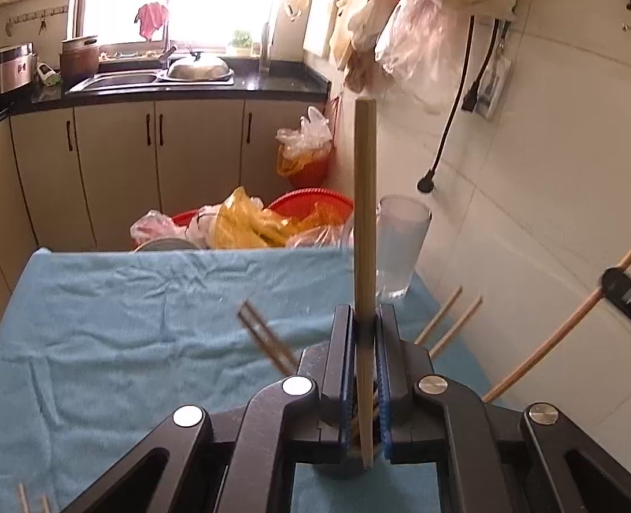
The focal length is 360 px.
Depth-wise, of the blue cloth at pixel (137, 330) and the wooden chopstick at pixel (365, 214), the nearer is the wooden chopstick.
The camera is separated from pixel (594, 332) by 368mm.
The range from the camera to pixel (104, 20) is 1338mm.
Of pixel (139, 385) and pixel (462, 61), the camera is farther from pixel (462, 61).
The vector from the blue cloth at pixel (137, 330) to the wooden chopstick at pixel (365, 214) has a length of 432mm.
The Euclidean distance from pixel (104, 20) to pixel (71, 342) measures 1835mm.
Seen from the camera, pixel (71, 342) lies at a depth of 390mm.
